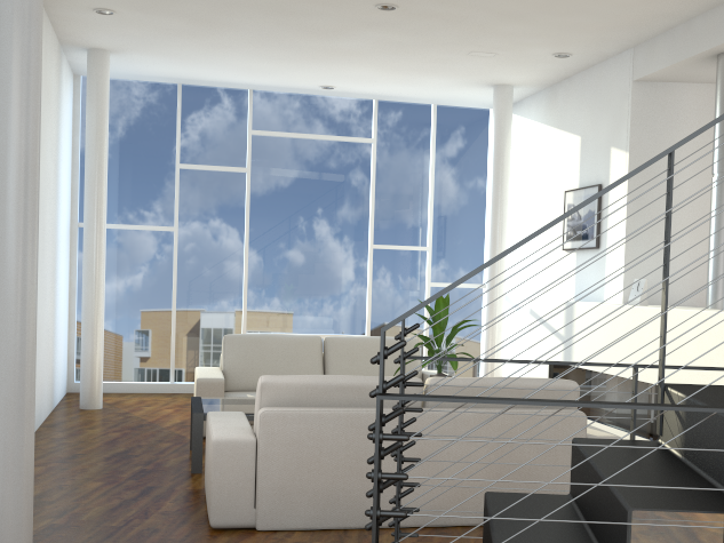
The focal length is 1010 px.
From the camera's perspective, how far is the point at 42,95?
594 cm

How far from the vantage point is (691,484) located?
220cm

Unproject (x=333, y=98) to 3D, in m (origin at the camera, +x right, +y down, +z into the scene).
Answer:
(-0.23, -1.39, 8.30)

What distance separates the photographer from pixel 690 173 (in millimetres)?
6110

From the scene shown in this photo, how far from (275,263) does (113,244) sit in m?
1.24

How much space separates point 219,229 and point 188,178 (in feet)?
1.49

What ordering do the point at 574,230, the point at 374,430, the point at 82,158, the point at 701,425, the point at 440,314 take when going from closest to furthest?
the point at 374,430, the point at 701,425, the point at 440,314, the point at 574,230, the point at 82,158

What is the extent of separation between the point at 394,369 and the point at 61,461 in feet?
7.41

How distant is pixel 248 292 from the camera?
8160 millimetres

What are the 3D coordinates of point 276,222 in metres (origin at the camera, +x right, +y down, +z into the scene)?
(-0.68, -0.39, 8.20)

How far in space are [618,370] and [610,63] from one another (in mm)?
2132

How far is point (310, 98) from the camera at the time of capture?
826 cm

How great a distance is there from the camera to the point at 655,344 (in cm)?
505

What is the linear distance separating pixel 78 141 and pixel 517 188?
3398mm

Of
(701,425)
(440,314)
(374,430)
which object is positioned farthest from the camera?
(440,314)

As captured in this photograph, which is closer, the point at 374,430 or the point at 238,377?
the point at 374,430

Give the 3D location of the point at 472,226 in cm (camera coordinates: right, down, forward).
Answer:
(94, -37, 853)

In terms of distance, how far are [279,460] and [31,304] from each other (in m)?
1.15

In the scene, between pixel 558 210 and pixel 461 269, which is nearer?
pixel 558 210

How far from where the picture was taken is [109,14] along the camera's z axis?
235 inches

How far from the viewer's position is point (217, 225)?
26.6ft

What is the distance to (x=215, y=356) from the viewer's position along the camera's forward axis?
810cm

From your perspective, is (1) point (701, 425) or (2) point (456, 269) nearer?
(1) point (701, 425)
